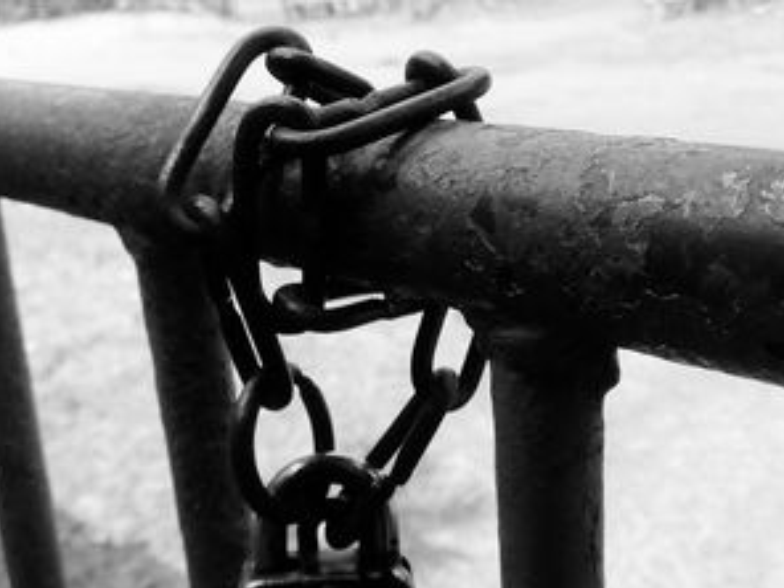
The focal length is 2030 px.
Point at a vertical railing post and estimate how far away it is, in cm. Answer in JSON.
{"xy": [14, 456], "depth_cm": 80.4}
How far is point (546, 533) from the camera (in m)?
0.557
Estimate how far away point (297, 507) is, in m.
0.567
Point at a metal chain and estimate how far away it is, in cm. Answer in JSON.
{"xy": [319, 295], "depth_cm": 55.4}
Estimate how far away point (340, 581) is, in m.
0.579
